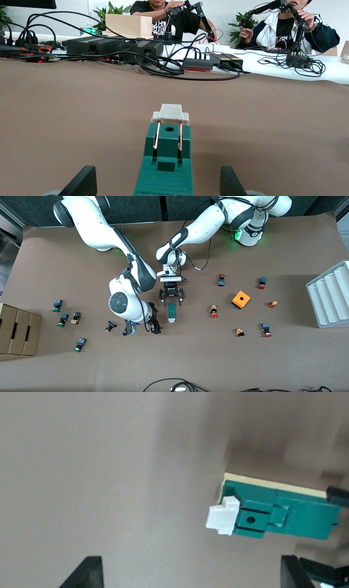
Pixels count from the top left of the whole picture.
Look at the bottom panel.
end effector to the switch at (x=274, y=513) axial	13.9 cm
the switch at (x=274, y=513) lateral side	right
